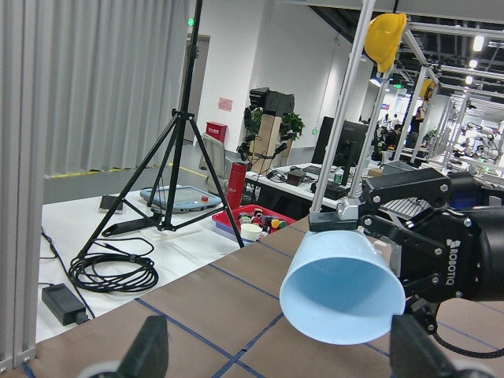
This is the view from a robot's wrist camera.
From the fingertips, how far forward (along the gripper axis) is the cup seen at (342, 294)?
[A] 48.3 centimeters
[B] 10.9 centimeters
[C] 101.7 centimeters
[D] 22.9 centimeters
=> B
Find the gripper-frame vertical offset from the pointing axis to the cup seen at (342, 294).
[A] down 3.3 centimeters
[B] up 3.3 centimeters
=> A
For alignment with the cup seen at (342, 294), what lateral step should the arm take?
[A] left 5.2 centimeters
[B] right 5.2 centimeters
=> B
